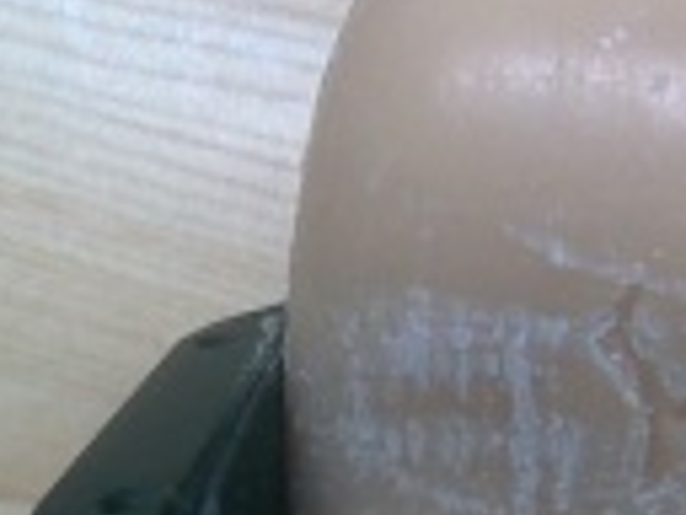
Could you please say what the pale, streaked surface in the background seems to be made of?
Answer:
It seems to be made of light wood or a wood-look material.
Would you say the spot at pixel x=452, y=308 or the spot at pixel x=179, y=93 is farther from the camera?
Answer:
spot at pixel x=179, y=93
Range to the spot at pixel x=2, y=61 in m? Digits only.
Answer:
0.184
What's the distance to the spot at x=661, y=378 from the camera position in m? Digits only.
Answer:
0.063
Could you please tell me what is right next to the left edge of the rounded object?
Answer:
A dark, angular piece
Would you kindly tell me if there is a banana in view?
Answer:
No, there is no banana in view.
